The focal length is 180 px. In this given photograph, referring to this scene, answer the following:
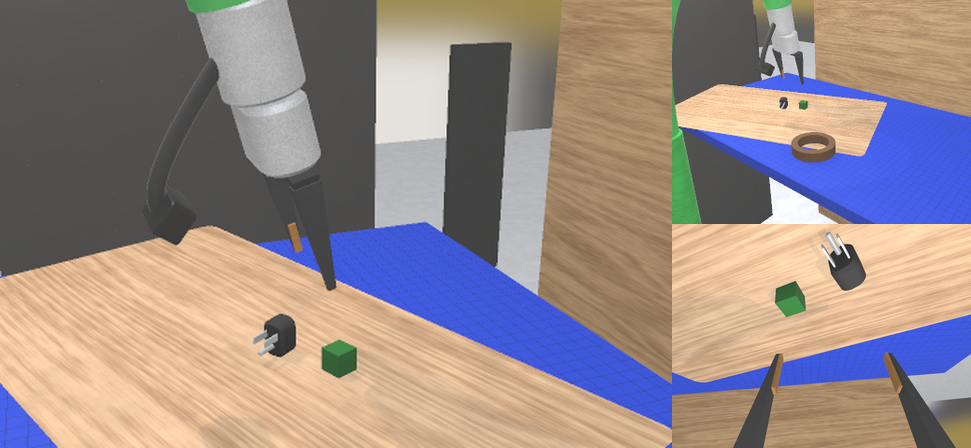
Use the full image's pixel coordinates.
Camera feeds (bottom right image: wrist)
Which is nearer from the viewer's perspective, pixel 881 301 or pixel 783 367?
pixel 881 301

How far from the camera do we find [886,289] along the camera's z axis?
7.86 inches

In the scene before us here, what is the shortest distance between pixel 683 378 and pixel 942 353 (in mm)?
482

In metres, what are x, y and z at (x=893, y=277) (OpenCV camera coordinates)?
(0.075, -0.061, 0.188)

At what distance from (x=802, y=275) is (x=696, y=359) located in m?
0.219

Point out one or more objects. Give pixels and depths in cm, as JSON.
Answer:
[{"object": "cube", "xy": [790, 299], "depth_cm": 16.8}, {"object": "plug", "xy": [844, 263], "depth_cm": 13.7}]

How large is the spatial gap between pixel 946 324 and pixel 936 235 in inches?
6.15

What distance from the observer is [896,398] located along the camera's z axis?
596 millimetres

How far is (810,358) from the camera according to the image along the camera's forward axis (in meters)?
0.307

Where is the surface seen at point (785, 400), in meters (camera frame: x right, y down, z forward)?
(-0.115, 0.207, 0.573)

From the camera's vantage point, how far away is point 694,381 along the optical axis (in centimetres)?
33.1

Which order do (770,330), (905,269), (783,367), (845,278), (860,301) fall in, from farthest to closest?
(783,367) > (770,330) > (860,301) > (905,269) > (845,278)

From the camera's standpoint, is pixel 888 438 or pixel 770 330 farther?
pixel 888 438

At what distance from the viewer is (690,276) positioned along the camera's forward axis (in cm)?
16.2

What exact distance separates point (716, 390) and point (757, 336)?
217 mm

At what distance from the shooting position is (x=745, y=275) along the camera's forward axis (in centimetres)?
16.8

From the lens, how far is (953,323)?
0.268 m

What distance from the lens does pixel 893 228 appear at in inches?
5.80
